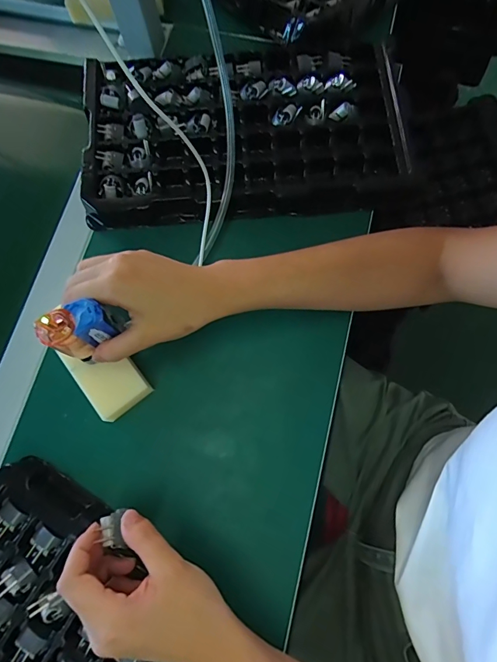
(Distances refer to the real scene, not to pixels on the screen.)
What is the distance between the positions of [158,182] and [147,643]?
411 millimetres

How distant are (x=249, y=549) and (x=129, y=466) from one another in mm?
135

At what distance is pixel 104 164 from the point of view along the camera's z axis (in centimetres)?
44.0

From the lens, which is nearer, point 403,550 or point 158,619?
point 158,619

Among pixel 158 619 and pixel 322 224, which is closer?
pixel 158 619

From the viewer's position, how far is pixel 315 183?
42.6cm

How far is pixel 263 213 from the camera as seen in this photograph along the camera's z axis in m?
0.443

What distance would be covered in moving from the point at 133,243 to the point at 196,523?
0.991ft

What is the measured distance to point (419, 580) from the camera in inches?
13.91

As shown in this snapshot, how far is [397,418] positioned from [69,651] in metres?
0.417

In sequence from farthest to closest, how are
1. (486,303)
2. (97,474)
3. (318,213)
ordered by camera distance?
(318,213), (97,474), (486,303)

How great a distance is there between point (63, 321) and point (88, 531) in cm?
16.1

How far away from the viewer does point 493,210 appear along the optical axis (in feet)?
1.755

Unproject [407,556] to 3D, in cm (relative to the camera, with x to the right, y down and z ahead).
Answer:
(14.7, 20.9, 37.2)

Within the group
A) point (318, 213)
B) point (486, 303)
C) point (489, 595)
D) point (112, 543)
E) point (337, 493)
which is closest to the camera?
point (489, 595)

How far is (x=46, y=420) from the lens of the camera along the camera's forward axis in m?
0.393

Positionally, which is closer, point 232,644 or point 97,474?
point 232,644

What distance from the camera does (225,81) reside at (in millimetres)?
403

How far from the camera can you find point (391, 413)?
0.526m

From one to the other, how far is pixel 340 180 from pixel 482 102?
0.293 metres

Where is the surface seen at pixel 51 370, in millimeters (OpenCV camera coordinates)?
(-196, 40, 401)

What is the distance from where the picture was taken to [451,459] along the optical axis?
0.340 meters

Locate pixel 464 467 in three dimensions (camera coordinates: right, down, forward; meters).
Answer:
(0.160, 0.101, 0.298)
